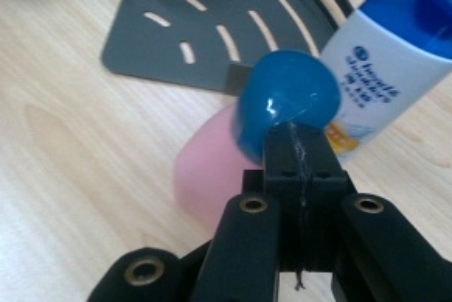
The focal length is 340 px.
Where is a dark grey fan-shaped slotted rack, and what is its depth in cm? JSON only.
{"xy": [196, 28], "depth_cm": 30.6}
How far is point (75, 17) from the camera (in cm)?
28.5
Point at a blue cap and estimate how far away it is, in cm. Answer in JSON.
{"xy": [440, 5], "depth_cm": 13.1}
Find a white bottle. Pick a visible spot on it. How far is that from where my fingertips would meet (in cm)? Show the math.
Where the fingertips would meet: at (283, 156), depth ≈ 11.2 cm
White bottle: at (413, 30), depth ≈ 14.4 cm
Ahead = object depth - fingertip depth = 14.4 - 11.2 = 3.2 cm
Right of the fingertips ≈ 5.8 cm
Down from the fingertips ≈ -5.2 cm
Total distance = √(ahead² + right² + down²) = √(3.2² + 5.8² + (-5.2)²) = 8.4 cm
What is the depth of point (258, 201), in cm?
7.5
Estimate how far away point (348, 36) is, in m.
0.17
